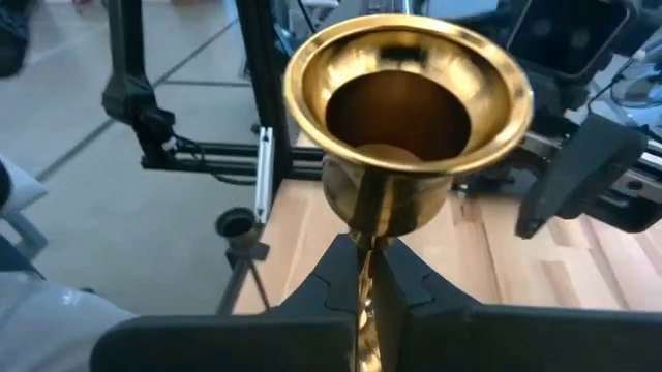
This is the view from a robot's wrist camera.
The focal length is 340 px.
deeper of the point at (68, 120) and the gold cup at (407, 98) = point at (68, 120)
depth reading for the point at (182, 197) (m) = 1.7
camera proximity the point at (196, 309) vs the point at (264, 160) = point at (264, 160)
the point at (172, 99) depth estimate (m) = 2.6
